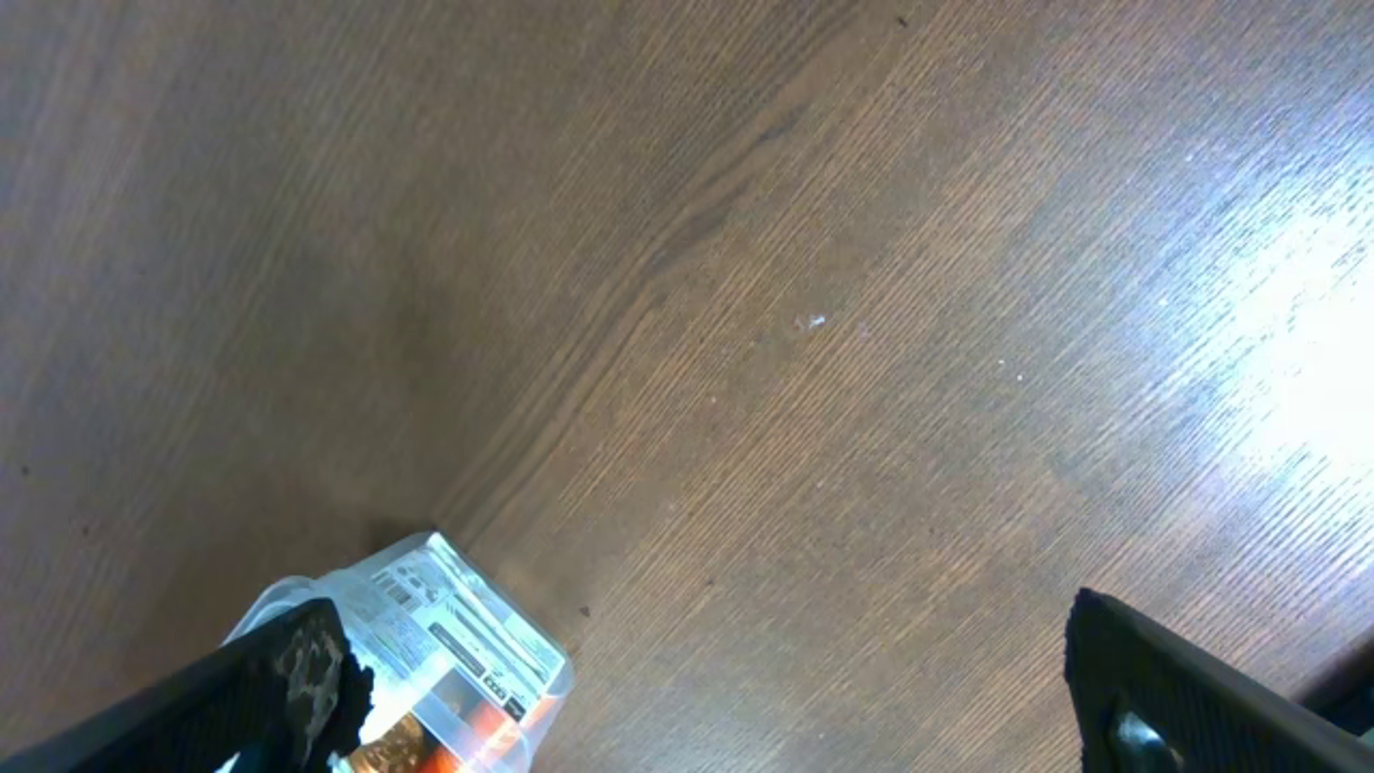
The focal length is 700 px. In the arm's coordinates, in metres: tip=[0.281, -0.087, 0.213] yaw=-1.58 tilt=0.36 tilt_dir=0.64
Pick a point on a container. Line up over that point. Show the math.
Container: at (469, 666)
Going straight down, the gripper lands at: (792, 392)
Gap right in the picture ≈ -0.129 m
Gap up in the picture ≈ -0.115 m
Picture right, in the arm's axes = (cos(yaw), sin(yaw)) = (cos(-1.58), sin(-1.58)) = (-0.009, -1.000)
Picture up, in the arm's axes = (-sin(yaw), cos(yaw)) = (1.000, -0.009)
Move = gap right · picture right + gap up · picture up = -0.129 · (-0.009, -1.000) + (-0.115) · (1.000, -0.009) = (-0.114, 0.130) m
Target = tip + move = (0.281, -0.087) + (-0.114, 0.130) = (0.167, 0.043) m
Distance to move = √((-0.114)² + 0.130²) = 0.173 m
Lined up before the move (within 0.02 m)? 0.173 ≥ 0.02, so no
